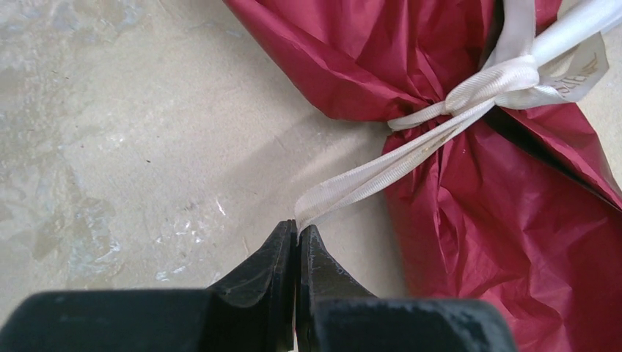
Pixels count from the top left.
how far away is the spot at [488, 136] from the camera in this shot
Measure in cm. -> 17.4 centimeters
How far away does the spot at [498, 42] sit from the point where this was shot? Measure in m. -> 0.141 meters
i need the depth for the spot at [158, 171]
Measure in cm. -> 18.1 centimeters
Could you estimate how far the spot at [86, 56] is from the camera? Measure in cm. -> 17.2 centimeters
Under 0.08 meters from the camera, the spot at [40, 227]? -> no
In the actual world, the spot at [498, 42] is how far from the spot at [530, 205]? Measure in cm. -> 9.3 centimeters
